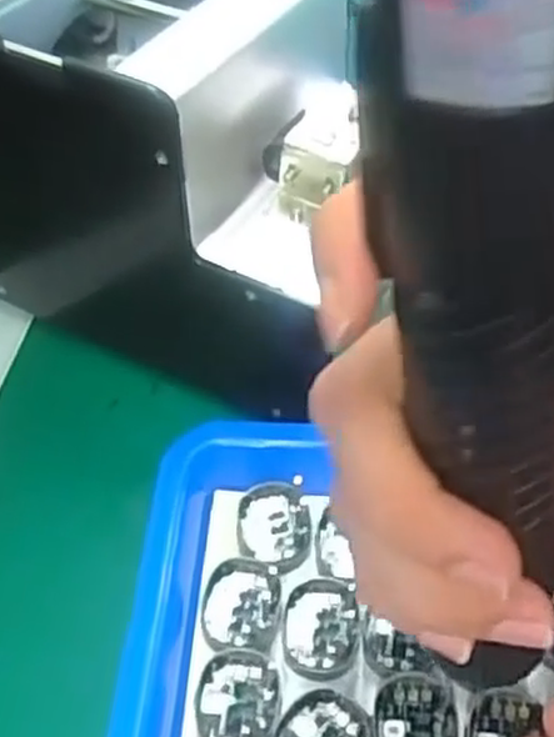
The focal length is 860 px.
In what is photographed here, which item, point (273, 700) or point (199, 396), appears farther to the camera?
point (199, 396)

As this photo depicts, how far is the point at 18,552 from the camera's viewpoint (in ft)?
1.14

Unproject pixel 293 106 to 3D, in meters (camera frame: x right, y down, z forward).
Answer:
(0.006, -0.104, 0.332)

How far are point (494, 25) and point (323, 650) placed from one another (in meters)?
0.22

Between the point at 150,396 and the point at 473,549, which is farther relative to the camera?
the point at 150,396

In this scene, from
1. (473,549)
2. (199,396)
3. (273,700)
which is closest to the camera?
(473,549)

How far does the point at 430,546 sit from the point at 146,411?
204 millimetres

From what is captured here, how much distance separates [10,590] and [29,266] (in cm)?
14.6

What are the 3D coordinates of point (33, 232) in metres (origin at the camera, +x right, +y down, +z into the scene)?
(-0.107, -0.060, 0.382)

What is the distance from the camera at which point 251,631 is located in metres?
0.28

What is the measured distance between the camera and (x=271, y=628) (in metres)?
0.28

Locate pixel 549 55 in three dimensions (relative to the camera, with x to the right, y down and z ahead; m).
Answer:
(0.036, -0.041, 0.107)

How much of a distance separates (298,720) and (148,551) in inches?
2.91

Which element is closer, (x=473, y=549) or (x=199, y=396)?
(x=473, y=549)

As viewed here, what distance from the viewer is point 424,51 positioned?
0.364 ft

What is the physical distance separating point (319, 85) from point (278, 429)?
0.479ft

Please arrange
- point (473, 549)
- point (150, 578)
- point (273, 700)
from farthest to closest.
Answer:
point (150, 578), point (273, 700), point (473, 549)

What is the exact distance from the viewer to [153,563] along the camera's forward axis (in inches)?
11.89

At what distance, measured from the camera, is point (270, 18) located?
0.973ft

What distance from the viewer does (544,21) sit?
0.342 feet

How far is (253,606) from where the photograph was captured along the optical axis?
0.945ft

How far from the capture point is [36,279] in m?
0.41

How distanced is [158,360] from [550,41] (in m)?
0.27
